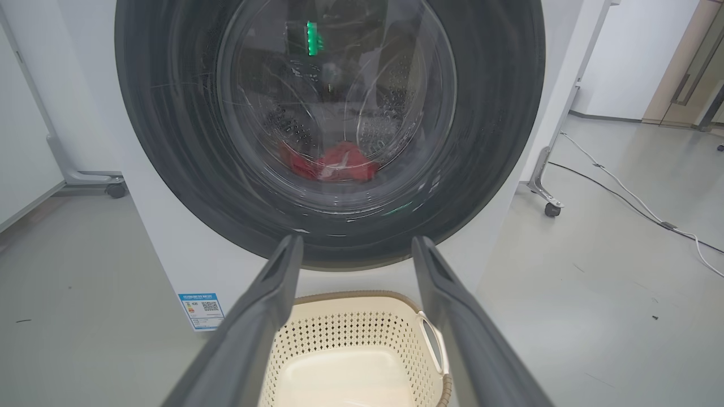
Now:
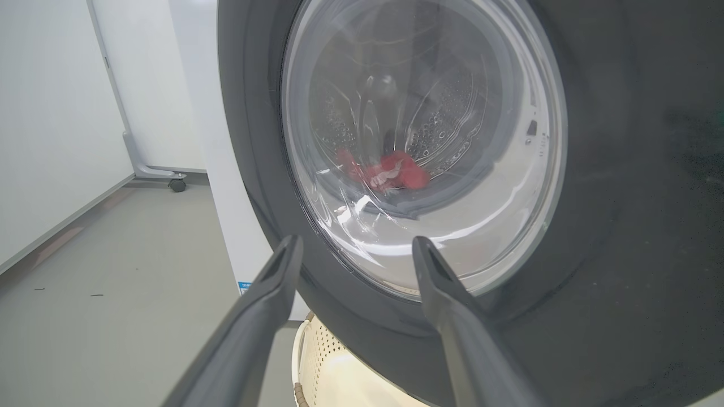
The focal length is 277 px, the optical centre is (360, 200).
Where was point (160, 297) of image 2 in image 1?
[96, 317]
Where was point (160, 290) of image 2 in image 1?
[96, 309]
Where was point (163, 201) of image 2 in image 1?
[100, 209]
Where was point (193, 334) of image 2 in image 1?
[135, 355]
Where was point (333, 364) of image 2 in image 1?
[288, 373]
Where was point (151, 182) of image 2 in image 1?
[85, 189]
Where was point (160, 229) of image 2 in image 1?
[96, 241]
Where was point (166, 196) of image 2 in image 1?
[103, 204]
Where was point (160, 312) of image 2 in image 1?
[97, 334]
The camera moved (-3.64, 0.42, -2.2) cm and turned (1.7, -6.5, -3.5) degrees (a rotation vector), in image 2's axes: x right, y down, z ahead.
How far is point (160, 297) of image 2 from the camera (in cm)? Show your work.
Same point in image 1: (96, 317)
Lens distortion: too large to triangulate
Depth ≈ 62.6 cm
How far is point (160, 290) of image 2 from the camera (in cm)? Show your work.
Same point in image 1: (96, 309)
Lens distortion: too large to triangulate
Depth ≈ 64.6 cm
